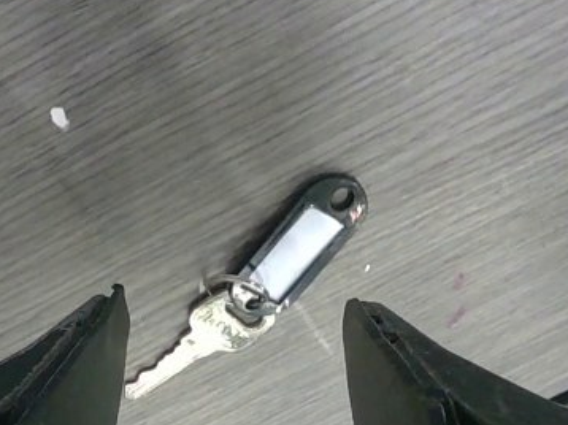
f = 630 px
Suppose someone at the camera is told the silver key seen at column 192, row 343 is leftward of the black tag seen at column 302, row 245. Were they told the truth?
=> yes
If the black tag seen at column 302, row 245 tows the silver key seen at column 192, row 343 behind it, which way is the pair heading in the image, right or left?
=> right
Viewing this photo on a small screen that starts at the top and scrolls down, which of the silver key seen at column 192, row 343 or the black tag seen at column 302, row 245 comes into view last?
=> the silver key
